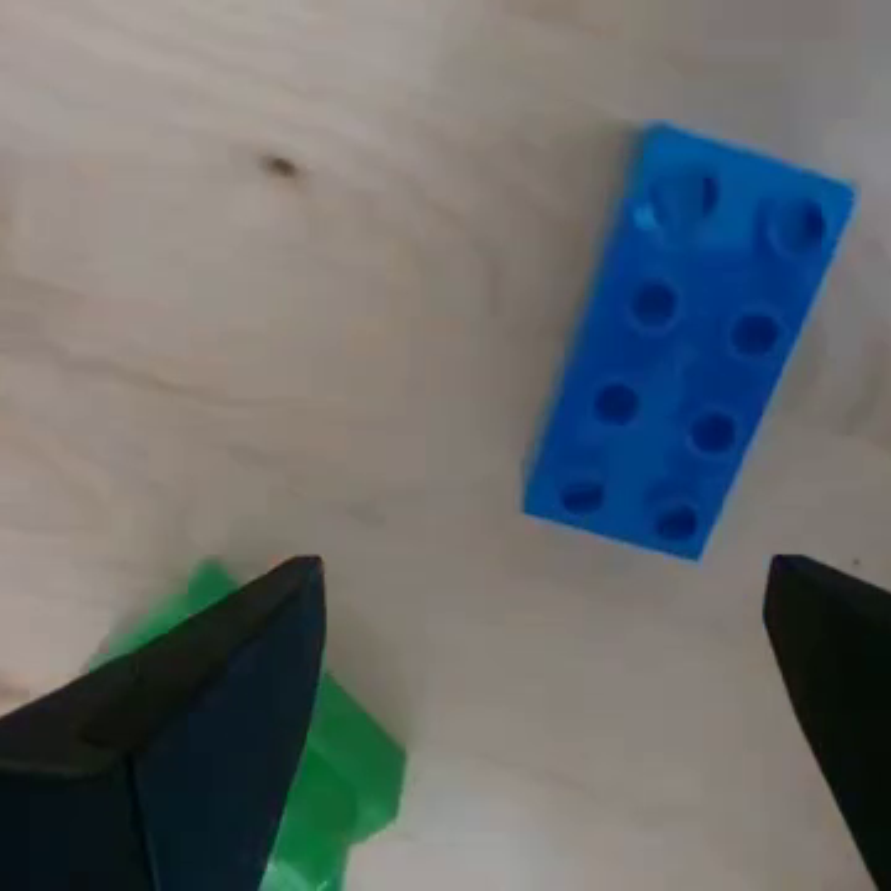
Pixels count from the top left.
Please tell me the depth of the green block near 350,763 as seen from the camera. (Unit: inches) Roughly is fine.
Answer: 6 in
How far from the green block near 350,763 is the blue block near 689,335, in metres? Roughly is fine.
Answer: 0.11 m
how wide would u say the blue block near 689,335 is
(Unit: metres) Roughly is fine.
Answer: 0.03 m
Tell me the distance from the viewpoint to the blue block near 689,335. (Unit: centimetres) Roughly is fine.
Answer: 12 cm
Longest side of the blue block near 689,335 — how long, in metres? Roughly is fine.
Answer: 0.06 m
